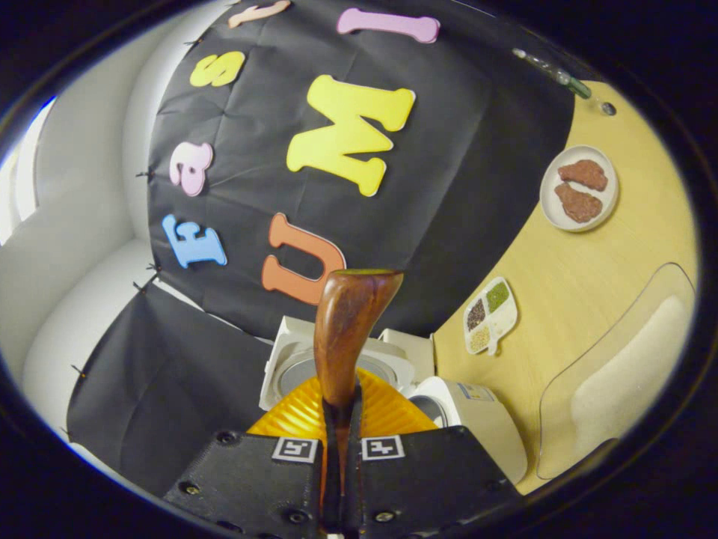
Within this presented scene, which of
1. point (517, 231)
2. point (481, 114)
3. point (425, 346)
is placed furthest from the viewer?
point (425, 346)

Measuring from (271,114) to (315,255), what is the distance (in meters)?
0.540

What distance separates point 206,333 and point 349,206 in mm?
893

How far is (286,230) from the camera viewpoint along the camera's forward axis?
725 mm

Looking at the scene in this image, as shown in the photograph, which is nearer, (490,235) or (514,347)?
(514,347)

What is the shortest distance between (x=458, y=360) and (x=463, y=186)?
0.495 m

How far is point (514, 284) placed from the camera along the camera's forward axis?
0.455 metres

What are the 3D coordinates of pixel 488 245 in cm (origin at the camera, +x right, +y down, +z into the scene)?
(36.1, -7.5, 60.1)

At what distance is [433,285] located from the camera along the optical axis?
0.694 metres

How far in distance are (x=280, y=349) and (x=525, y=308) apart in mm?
452

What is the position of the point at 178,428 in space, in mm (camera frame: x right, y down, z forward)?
(-764, 789, 576)

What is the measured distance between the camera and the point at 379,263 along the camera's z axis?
70.7cm

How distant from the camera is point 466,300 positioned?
660 millimetres

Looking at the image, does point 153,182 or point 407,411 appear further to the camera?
point 153,182

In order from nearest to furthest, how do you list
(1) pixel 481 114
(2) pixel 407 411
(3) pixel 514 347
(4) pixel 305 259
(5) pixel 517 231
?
1. (2) pixel 407 411
2. (3) pixel 514 347
3. (1) pixel 481 114
4. (5) pixel 517 231
5. (4) pixel 305 259

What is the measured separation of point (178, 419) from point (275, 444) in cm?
116.0

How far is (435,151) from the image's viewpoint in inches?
20.19

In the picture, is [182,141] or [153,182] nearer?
[182,141]

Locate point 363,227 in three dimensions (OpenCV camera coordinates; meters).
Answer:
(0.015, -0.132, 0.668)

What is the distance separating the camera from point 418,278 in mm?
693

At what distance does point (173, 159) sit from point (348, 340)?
1.059 metres

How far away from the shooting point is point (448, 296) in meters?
0.700

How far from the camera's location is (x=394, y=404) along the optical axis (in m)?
0.093
